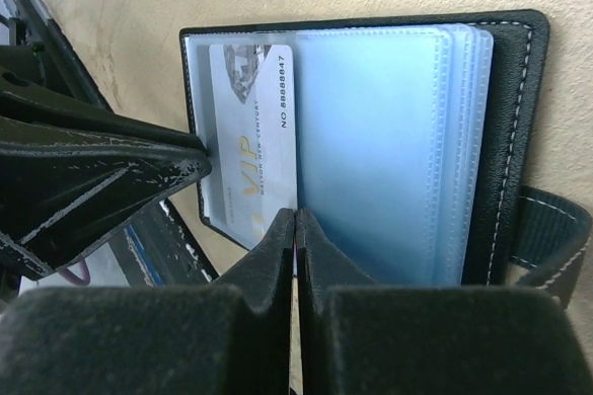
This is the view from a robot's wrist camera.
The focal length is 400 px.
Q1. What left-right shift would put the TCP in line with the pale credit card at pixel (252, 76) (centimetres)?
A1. left 1.6 centimetres

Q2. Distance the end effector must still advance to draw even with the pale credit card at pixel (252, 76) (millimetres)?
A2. 43 millimetres

